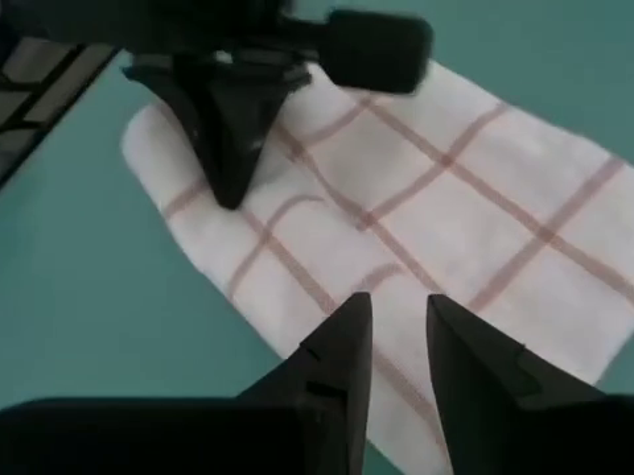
For this image, determine the depth of the surface at (85, 209). -> 31.3 cm
Estimate the camera's range to the surface at (171, 335). -> 25.2 cm
I'd like the distance from the camera to the surface at (494, 347). -> 7.2 cm
